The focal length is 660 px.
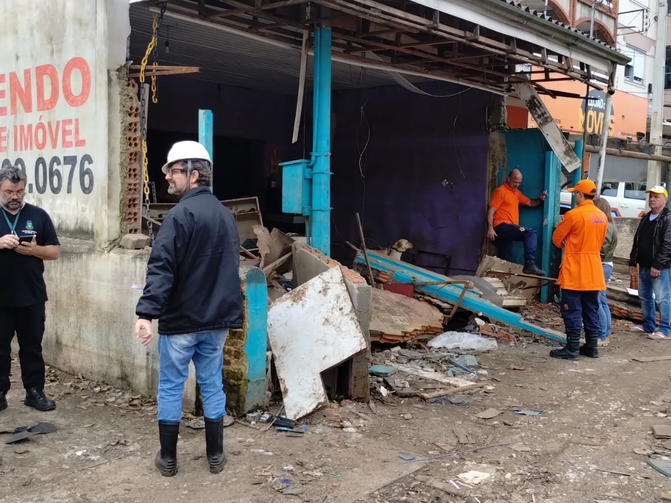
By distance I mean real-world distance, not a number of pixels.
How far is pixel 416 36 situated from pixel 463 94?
301cm

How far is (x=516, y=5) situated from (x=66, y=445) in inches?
225

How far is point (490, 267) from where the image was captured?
9473mm

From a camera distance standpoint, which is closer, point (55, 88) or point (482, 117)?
point (55, 88)

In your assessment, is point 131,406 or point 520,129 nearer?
point 131,406

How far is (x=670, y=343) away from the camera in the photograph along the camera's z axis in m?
7.70

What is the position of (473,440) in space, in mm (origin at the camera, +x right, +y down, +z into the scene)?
(956, 1305, 4574)

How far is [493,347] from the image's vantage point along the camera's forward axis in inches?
283

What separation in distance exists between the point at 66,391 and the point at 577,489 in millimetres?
3891

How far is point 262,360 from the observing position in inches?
187

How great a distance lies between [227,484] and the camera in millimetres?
3757

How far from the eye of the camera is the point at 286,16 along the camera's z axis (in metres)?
6.60

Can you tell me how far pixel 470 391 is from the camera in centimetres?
565

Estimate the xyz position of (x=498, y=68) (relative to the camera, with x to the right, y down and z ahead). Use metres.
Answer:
(2.26, -2.53, 9.14)

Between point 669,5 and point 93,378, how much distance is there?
94.1ft

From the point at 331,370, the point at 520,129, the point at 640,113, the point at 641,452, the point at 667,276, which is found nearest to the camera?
the point at 641,452

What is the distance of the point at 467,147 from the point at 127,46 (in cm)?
639

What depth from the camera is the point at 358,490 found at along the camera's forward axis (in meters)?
3.74

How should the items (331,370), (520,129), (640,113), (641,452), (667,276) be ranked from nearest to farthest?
(641,452) → (331,370) → (667,276) → (520,129) → (640,113)

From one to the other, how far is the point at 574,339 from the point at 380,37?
149 inches

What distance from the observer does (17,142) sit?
6032mm

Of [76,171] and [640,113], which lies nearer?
[76,171]

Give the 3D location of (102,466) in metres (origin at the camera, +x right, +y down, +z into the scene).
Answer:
(-1.42, 1.31, 4.00)
